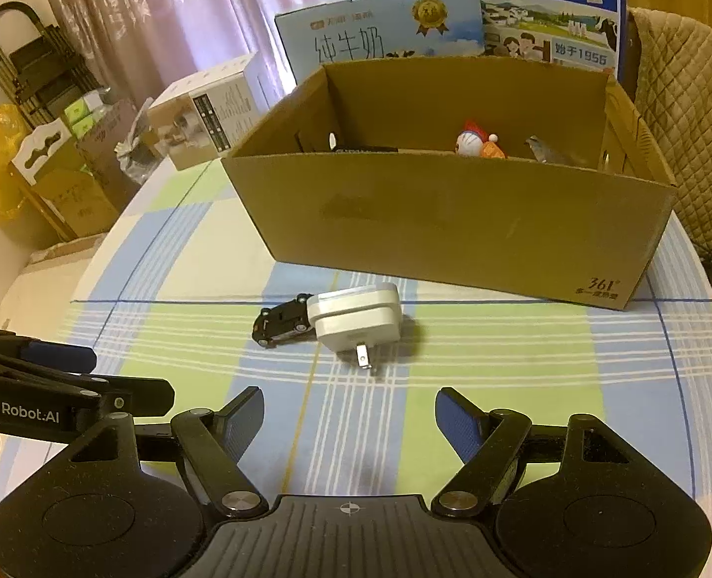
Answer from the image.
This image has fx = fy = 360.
1. Camera-wise, the spot at (66, 118) or the spot at (251, 95), which is closer?
[a] the spot at (251, 95)
[b] the spot at (66, 118)
[a] the spot at (251, 95)
2. Given the spot at (317, 407) and the spot at (197, 525), return the one closer to the camera.
[a] the spot at (317, 407)
[b] the spot at (197, 525)
[b] the spot at (197, 525)
3. Need depth of the spot at (150, 111) from the camera.
[a] 29.8 cm
[b] 77.1 cm
[c] 47.9 cm
[c] 47.9 cm
4. What's the 3D distance the spot at (317, 407) to the spot at (251, 95)?
[a] 45.8 cm
[b] 26.9 cm
[c] 77.9 cm
[d] 132.7 cm
[a] 45.8 cm
5. Depth estimate for the spot at (326, 443), please.
[a] 24.6 cm
[b] 15.9 cm
[c] 10.3 cm
[a] 24.6 cm
6. Estimate, in the real 3D scene, the distance from the spot at (90, 449) to the spot at (326, 443).
[a] 35.5 cm
[b] 62.8 cm
[c] 20.1 cm
[c] 20.1 cm
7. What is the direct line distance between the spot at (150, 111) and the spot at (66, 118)?
[a] 52.2 cm
[b] 477.9 cm
[c] 109.2 cm
[d] 228.5 cm
[c] 109.2 cm
8. What's the range from the camera to the spot at (90, 449)?
[a] 10.6 cm
[b] 2.2 cm
[c] 6.3 cm
[d] 3.7 cm
[c] 6.3 cm
